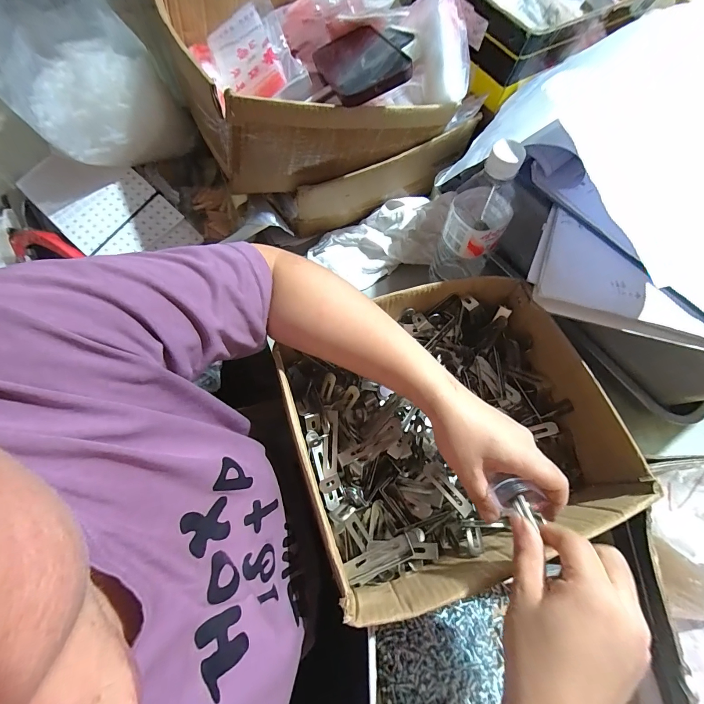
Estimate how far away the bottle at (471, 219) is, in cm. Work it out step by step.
Opposite edges: (513, 140), (448, 279)
Physical size ~ 19.0 cm
Size in the image = sqrt((513 - 448)**2 + (279 - 140)**2) = 153 px
Focal length ~ 340 px
Depth = focal length * physical size / size in the image = 340 * 19.0 / 153 = 42.2 cm
